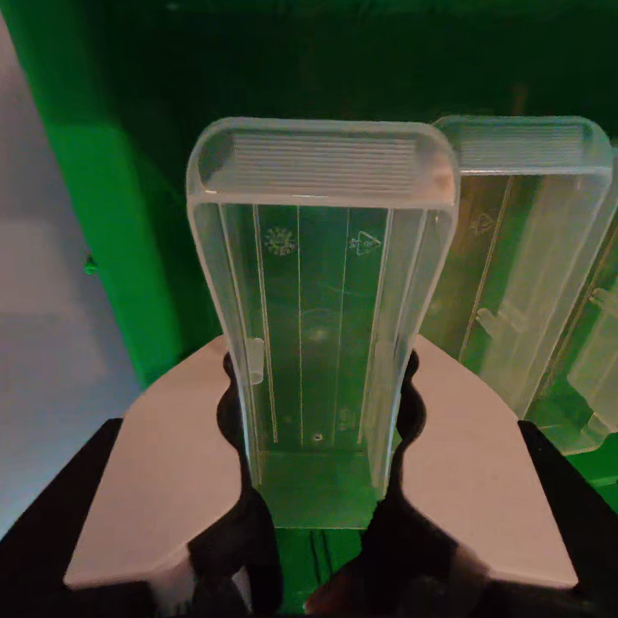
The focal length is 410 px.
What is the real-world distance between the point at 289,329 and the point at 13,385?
0.456ft

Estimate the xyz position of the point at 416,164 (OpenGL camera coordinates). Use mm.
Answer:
(21, 27, -85)

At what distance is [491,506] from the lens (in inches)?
2.63

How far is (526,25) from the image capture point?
14.1 cm

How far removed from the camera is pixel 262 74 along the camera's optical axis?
0.450 ft

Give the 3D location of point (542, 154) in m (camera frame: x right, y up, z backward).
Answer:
(0.062, 0.039, -0.114)

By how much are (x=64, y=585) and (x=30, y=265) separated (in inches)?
5.15

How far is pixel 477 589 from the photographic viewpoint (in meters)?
0.057

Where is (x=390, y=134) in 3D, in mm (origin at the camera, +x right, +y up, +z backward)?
(16, 33, -86)

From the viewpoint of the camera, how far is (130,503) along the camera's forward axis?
6.9 cm

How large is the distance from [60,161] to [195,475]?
0.242 feet

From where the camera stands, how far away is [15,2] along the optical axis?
83 mm

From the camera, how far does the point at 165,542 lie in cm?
6.2

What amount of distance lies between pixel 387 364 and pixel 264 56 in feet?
0.324

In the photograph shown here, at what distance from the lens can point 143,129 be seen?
0.109 metres

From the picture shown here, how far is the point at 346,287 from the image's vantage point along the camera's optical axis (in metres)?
0.112

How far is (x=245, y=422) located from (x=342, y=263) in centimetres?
5.5
